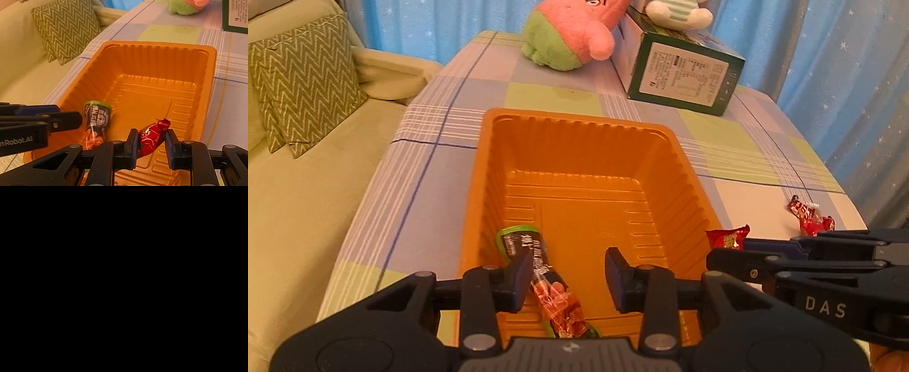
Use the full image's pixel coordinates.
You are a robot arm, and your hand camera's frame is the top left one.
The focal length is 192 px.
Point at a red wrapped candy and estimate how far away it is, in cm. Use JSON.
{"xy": [153, 136], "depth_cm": 13.1}
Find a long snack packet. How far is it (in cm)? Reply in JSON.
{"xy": [96, 119], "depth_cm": 27.8}
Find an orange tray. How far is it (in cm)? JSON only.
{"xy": [211, 64], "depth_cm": 26.9}
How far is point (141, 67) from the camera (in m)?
0.360
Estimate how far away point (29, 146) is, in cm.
11.3
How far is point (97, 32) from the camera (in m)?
1.188
